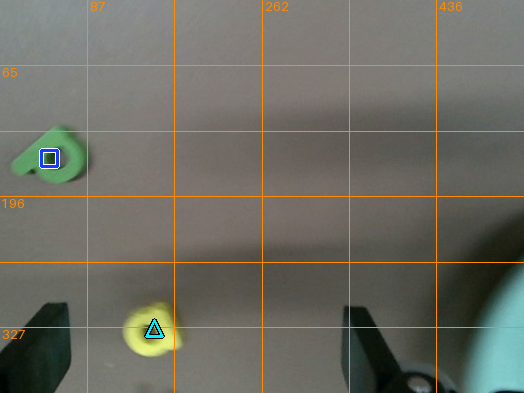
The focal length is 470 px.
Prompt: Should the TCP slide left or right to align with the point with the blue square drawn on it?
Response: I'm going with left.

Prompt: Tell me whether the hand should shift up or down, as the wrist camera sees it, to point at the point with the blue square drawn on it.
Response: It has to go up to point at the point with the blue square drawn on it.

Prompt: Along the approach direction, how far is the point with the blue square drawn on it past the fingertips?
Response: 6.8 centimetres along the approach axis.

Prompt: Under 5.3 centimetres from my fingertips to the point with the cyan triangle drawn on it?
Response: No

